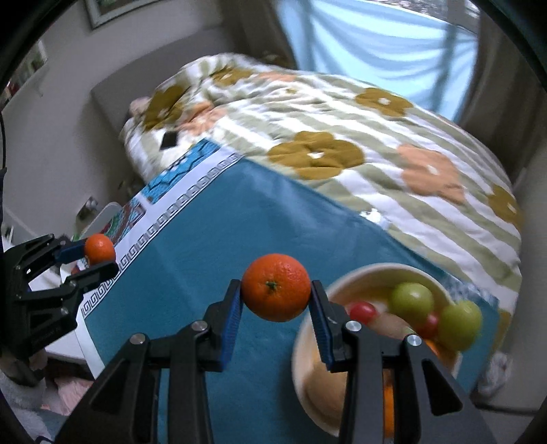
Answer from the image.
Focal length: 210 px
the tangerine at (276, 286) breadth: 0.037 m
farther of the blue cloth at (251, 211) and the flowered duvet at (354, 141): the flowered duvet
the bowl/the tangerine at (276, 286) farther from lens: the bowl
